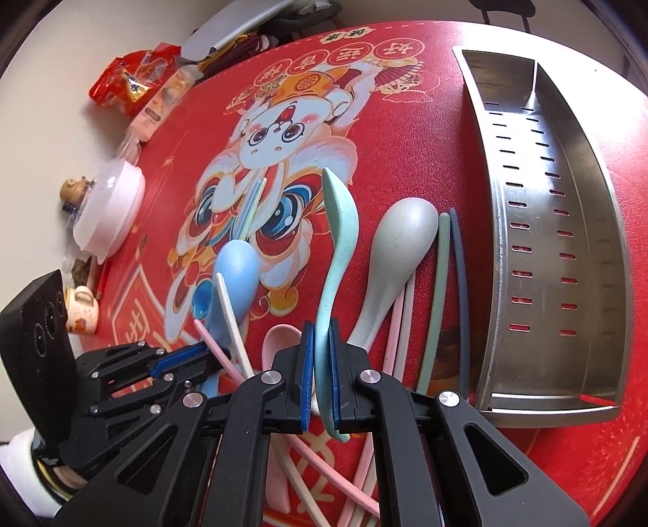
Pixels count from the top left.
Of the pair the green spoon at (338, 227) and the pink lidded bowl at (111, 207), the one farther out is the pink lidded bowl.
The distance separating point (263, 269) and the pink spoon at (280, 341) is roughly 0.065 m.
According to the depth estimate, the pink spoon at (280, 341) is 0.153 m from the camera.
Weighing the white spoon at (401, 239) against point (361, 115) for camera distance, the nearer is the white spoon at (401, 239).
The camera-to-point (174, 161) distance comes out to 0.365 m.
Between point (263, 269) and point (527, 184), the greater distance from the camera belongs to point (263, 269).
